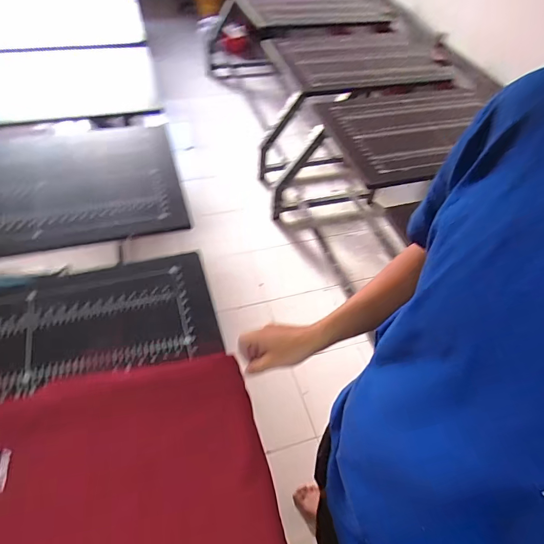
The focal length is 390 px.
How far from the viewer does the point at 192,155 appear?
2.521 meters

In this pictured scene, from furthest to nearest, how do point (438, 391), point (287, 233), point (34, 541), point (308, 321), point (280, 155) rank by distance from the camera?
point (280, 155)
point (287, 233)
point (308, 321)
point (34, 541)
point (438, 391)

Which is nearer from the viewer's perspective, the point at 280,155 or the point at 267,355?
the point at 267,355

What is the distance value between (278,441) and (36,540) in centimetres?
101.3

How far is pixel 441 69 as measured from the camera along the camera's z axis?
4.990ft

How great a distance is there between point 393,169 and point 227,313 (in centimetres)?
99.0

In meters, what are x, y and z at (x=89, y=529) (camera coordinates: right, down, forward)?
(-0.241, 0.341, 0.515)

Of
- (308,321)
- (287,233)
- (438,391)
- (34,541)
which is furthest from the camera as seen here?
(287,233)

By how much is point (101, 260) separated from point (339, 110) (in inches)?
45.78

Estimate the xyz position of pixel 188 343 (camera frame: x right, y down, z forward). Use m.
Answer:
(-0.144, 0.124, 0.675)

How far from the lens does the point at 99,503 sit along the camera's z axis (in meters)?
0.531

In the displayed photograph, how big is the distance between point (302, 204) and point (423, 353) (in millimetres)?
1898

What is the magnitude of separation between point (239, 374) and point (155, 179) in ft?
1.824

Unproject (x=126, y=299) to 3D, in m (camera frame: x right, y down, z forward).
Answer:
(-0.268, 0.051, 0.718)

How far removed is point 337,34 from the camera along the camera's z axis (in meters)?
1.638

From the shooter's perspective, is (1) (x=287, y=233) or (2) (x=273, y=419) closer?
(2) (x=273, y=419)

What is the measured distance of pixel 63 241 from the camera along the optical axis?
31.77 inches

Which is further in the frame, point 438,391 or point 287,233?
point 287,233

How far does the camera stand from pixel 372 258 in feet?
6.748

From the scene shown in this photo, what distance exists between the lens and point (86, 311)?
27.44 inches

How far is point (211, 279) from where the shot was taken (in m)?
1.831

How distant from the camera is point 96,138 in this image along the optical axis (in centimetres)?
103.6

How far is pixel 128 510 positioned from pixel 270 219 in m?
1.726
